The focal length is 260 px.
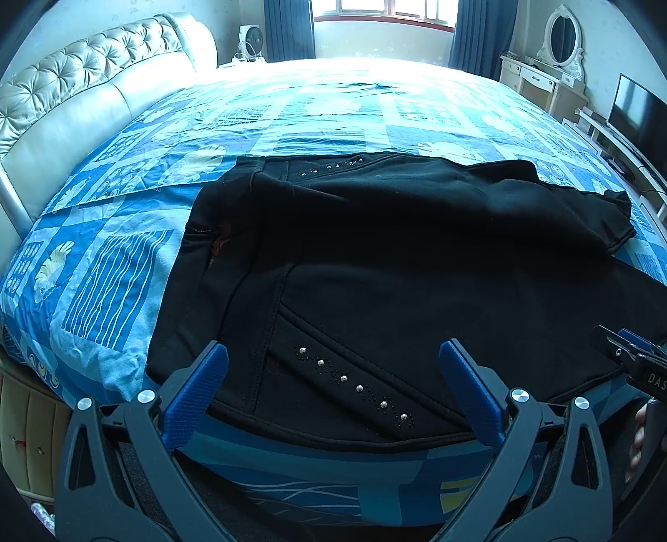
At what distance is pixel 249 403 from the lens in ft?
0.484

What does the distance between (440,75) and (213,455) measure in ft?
4.558

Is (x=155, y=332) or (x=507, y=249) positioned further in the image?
(x=507, y=249)

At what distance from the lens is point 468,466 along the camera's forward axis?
12.1cm

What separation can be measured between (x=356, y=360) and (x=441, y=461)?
0.319ft

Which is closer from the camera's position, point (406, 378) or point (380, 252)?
point (406, 378)

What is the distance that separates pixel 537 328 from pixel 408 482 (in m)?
0.167

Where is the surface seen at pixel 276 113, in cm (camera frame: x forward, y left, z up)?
(49.6, 12.9, 35.3)

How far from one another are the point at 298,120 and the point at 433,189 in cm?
35.7

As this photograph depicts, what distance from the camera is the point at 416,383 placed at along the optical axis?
0.153 m

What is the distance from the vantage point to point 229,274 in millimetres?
207

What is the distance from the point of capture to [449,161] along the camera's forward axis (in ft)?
1.049

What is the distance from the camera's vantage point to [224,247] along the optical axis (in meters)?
0.231

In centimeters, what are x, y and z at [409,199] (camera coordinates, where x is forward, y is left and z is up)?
(22.4, -7.0, 6.5)

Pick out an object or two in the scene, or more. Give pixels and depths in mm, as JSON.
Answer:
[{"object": "bedspread", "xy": [124, 259], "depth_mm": 244}]

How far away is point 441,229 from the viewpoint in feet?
0.754

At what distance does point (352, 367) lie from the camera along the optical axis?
162mm

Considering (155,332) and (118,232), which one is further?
(118,232)
